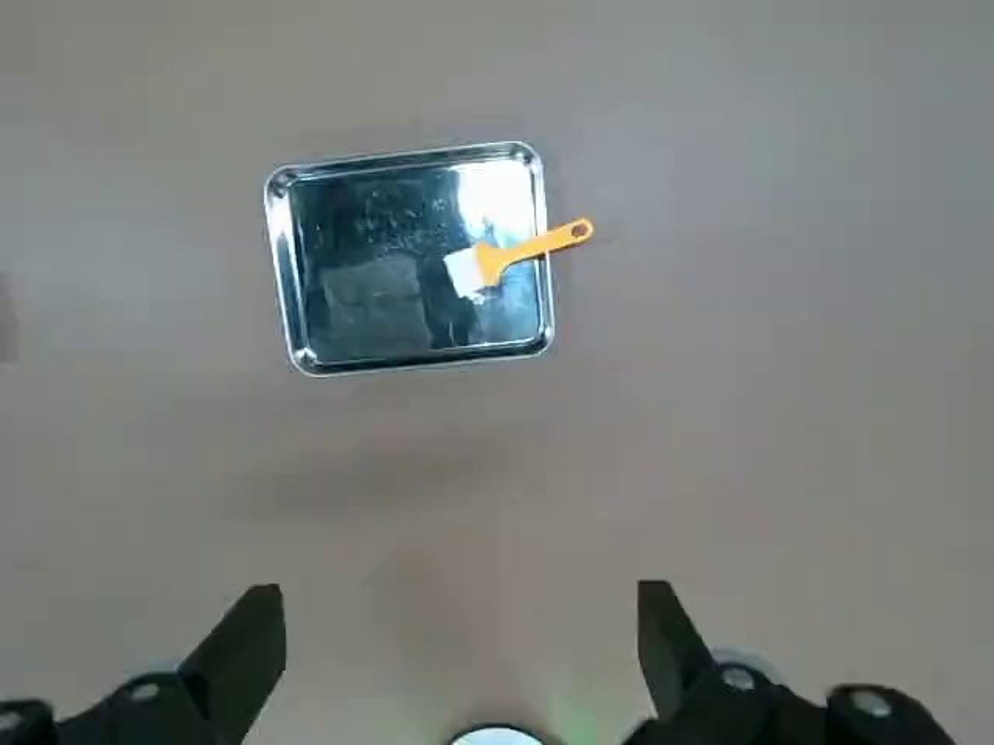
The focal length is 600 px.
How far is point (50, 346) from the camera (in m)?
0.626
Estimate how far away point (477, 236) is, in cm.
59.1
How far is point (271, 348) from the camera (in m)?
0.619
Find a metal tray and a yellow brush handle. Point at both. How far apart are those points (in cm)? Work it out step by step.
Metal tray: pixel (364, 228), depth: about 59.3 cm
Yellow brush handle: pixel (494, 259), depth: about 58.4 cm
Offset in the image plane: about 13.3 cm
Depth offset = 59.3 - 58.4 = 0.9 cm
Total distance = sqrt(offset in the image plane^2 + depth offset^2) = sqrt(13.3^2 + 0.9^2) = 13.3 cm
